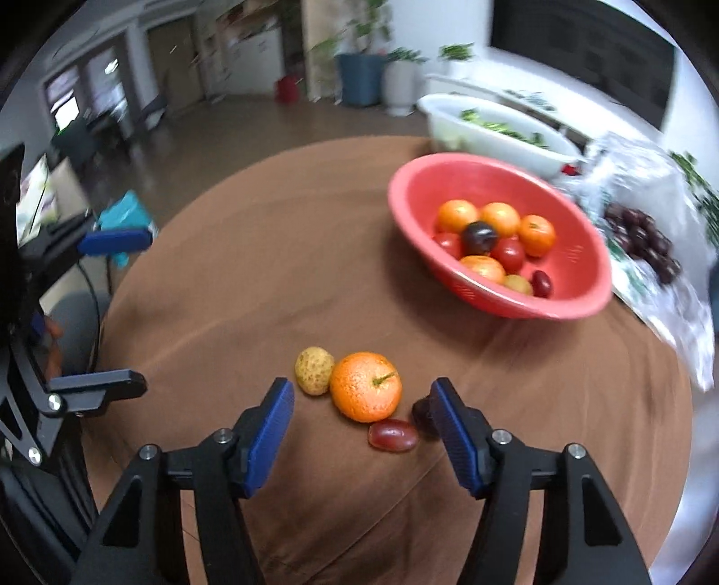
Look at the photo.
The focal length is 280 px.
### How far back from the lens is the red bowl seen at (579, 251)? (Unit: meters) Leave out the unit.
0.185

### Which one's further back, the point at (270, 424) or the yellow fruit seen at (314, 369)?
yellow fruit seen at (314, 369)

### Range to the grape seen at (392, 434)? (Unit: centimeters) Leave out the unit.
13.5

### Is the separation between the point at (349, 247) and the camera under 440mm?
Yes

